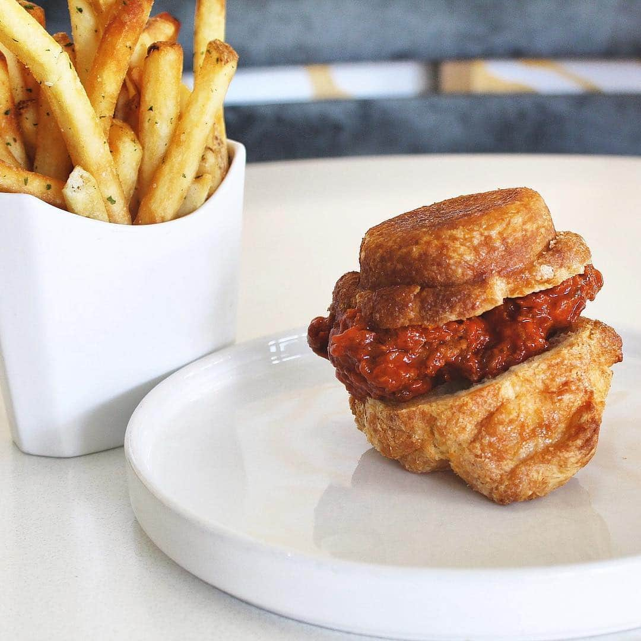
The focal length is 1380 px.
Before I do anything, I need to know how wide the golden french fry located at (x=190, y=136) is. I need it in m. About 0.011 m, judging by the image.
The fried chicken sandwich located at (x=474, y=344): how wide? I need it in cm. That'd be about 9.1 cm.
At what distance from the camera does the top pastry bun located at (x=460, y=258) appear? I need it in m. It's about 0.435 m away.
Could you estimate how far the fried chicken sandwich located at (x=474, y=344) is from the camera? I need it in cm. Maybe 44.7 cm.
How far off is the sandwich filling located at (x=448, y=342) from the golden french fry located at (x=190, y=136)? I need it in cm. Roughly 12.4 cm.
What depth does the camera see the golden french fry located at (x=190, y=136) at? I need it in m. Roughly 0.494 m.
